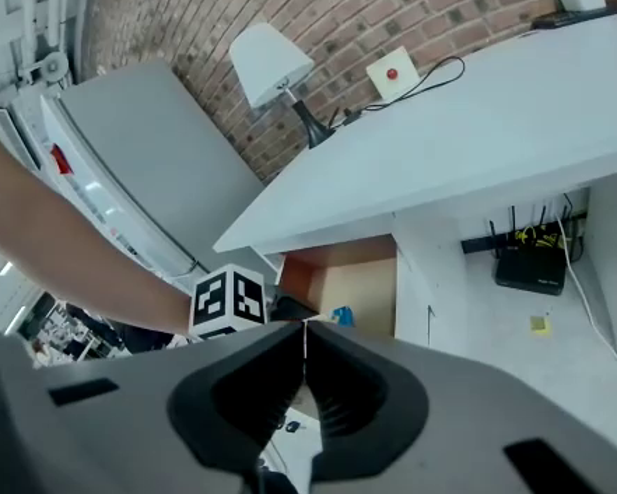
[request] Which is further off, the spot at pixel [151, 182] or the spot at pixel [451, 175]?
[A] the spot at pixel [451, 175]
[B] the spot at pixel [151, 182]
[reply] [B]
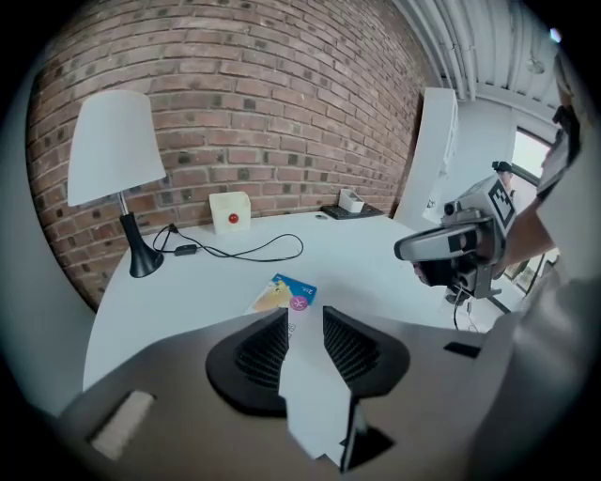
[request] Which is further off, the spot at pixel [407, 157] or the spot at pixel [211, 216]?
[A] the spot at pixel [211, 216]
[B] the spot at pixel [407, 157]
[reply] [B]
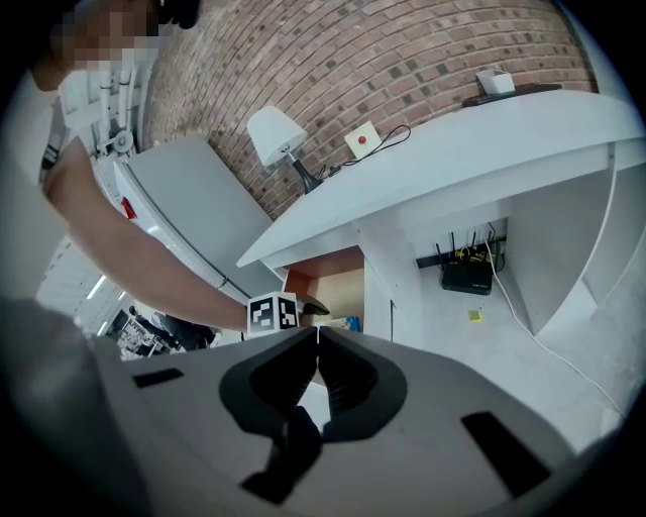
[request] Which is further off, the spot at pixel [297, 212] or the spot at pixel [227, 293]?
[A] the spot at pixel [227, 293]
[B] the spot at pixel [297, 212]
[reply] [A]
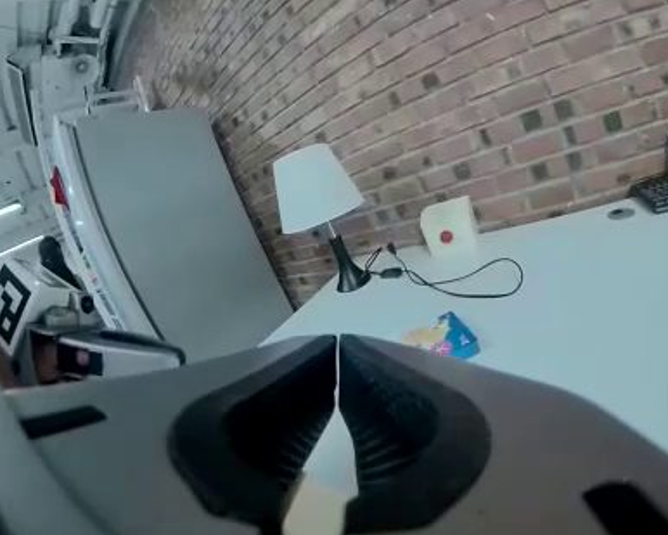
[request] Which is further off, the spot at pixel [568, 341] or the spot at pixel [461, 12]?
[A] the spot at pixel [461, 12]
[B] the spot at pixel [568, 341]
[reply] [A]
